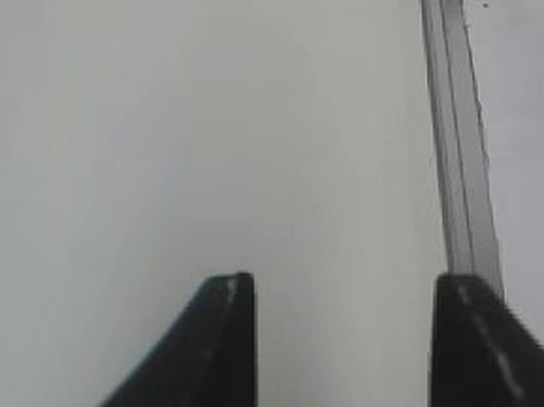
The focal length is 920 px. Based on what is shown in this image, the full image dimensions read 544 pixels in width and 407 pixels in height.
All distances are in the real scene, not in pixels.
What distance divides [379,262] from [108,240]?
114mm

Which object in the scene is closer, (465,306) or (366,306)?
(465,306)

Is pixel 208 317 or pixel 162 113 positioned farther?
pixel 162 113

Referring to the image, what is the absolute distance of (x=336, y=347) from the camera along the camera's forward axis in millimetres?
363

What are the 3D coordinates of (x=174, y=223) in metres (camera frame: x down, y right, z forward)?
(0.008, -0.041, 0.398)

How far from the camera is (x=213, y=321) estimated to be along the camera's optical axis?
0.11 m

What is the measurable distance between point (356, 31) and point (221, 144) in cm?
9.0

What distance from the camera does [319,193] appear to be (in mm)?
398

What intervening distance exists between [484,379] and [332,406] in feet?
0.87

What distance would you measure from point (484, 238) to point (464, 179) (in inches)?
1.14

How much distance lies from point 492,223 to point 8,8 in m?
0.27

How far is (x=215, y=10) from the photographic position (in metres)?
0.46

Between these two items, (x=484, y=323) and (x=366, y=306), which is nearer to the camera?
(x=484, y=323)

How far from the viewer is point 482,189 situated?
0.39 metres

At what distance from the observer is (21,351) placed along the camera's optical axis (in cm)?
37.5

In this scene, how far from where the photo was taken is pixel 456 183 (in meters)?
0.39

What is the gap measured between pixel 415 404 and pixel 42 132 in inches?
8.11

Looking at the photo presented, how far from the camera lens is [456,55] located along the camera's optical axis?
42.8cm

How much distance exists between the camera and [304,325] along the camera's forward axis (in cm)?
36.9

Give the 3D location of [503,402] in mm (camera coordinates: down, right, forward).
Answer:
(18, 22, 89)

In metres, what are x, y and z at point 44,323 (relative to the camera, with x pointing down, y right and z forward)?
(0.046, -0.090, 0.380)
